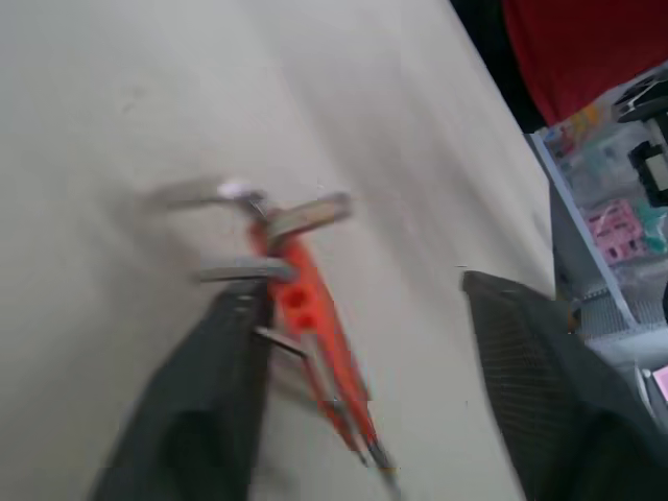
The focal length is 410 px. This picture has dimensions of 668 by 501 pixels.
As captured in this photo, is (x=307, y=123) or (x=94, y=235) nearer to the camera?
(x=94, y=235)

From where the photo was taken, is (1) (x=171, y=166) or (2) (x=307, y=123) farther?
(2) (x=307, y=123)

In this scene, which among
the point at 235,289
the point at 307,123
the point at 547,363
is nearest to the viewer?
the point at 547,363

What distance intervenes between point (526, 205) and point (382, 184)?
34.1 centimetres

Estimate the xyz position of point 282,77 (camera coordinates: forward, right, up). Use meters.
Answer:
(0.177, -0.023, 0.075)

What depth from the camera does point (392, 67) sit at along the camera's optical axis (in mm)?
294

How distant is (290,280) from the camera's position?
0.303 feet

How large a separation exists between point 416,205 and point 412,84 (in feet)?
0.442

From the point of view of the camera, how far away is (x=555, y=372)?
0.208 ft

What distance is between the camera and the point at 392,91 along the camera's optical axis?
0.895 ft

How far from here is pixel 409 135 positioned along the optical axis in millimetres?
262

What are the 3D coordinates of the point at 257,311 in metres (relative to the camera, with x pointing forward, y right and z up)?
(0.082, -0.015, -0.012)

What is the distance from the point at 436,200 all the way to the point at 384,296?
0.109 metres

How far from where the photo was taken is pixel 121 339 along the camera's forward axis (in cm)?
8.5

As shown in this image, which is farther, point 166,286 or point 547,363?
point 166,286

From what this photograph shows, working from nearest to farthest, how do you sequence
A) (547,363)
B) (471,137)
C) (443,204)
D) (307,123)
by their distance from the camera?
1. (547,363)
2. (307,123)
3. (443,204)
4. (471,137)

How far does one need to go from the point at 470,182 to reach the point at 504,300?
26.0 centimetres

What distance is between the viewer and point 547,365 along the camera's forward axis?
0.065 meters

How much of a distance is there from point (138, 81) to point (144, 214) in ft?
0.140

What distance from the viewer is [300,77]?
18.8 centimetres

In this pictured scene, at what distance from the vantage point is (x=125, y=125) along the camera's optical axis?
0.350 ft

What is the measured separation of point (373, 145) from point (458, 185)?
4.16 inches

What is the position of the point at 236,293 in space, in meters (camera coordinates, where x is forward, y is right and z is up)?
(0.087, -0.021, -0.009)
